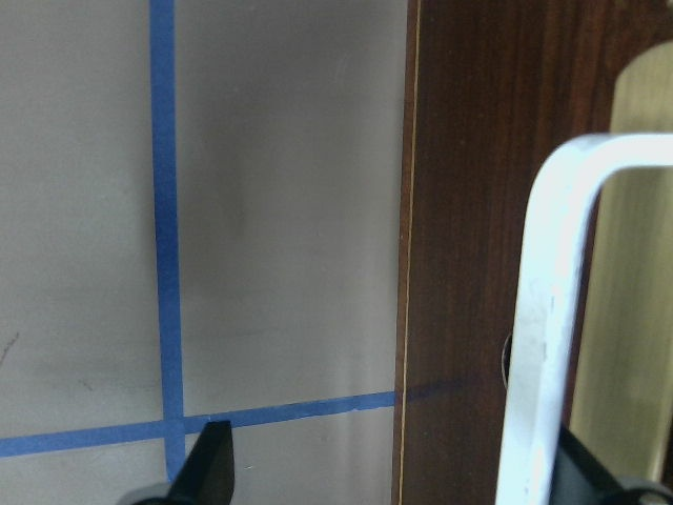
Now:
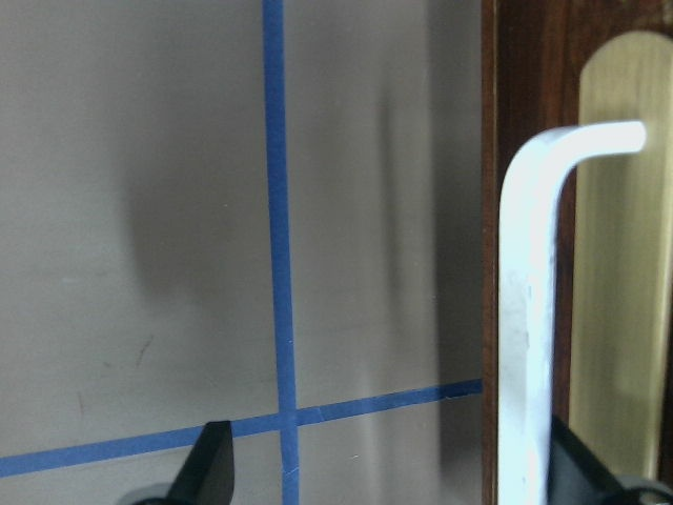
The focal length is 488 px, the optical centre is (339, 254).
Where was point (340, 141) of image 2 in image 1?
[239, 132]
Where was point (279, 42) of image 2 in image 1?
[168, 17]
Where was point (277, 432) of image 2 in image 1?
[160, 440]
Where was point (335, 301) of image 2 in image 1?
[231, 305]
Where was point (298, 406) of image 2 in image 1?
[185, 414]
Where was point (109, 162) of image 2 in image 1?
out of view
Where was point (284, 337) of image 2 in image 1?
[170, 341]
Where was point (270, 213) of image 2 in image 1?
[156, 206]
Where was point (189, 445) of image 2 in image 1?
[62, 450]
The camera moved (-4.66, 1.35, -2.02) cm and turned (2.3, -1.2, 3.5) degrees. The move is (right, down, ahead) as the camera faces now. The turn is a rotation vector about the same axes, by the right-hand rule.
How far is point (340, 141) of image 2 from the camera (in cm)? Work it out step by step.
In image 1: (239, 132)
Lens distortion: small
Corrected for the turn = (239, 132) rotated by (-2.3, 1.2, -3.5) degrees = (244, 159)
Disparity in x = 244 - 340 = -96 px
Pixels from centre = 244 - 339 = -95 px
Depth = (focal length × move right - pixels from centre × move ahead) / disparity = (488 × (-4.66) - (-95) × (-2.02)) / (-96) = (-2274.08 - 191.9) / (-96) = -2465.98 / (-96) = 25.7 cm
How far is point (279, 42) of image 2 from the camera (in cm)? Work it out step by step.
In image 1: (168, 17)
Lens distortion: small
Corrected for the turn = (168, 17) rotated by (-2.3, 1.2, -3.5) degrees = (169, 53)
Disparity in x = 169 - 279 = -110 px
Pixels from centre = 169 - 339 = -170 px
Depth = (focal length × move right - pixels from centre × move ahead) / disparity = (488 × (-4.66) - (-170) × (-2.02)) / (-110) = (-2274.08 - 343.4) / (-110) = -2617.48 / (-110) = 23.8 cm
